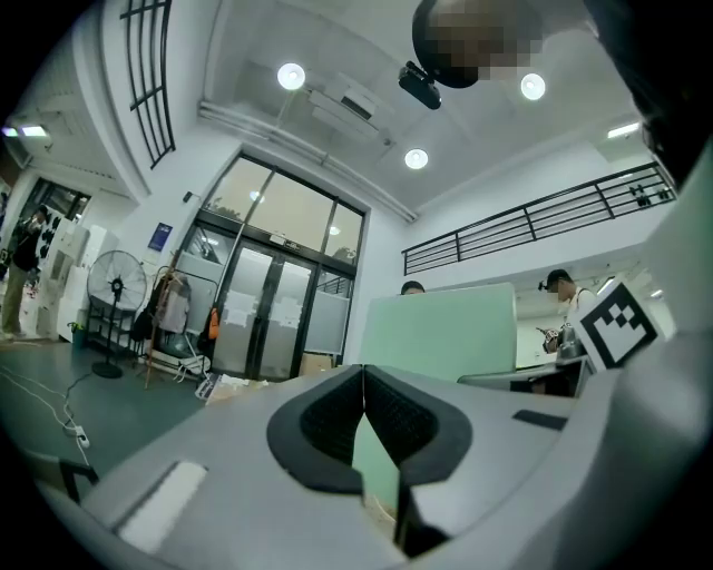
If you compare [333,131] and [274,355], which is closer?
[274,355]

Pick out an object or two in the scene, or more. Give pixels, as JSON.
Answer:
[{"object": "folder", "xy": [441, 323]}]

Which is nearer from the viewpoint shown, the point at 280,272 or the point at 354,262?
the point at 280,272

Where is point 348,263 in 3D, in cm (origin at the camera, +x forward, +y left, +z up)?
(375.6, 23.6, 45.5)

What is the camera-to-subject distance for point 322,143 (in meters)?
3.325

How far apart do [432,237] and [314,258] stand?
2.735 metres

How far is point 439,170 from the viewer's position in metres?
3.497

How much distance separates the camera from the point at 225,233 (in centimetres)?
238.8

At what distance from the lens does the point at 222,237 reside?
236.4 centimetres

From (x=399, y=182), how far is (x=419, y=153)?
140.7 cm

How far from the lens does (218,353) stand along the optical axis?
206.3 cm

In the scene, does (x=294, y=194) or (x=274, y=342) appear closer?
(x=274, y=342)

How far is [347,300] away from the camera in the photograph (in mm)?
3570

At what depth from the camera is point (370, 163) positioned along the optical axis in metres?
3.819

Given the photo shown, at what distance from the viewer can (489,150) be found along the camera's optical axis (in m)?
2.541

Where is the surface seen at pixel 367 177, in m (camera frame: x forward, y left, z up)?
(3.885, -0.216, 2.715)

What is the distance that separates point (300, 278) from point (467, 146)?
456.5 centimetres

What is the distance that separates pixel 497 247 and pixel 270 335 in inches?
167.93
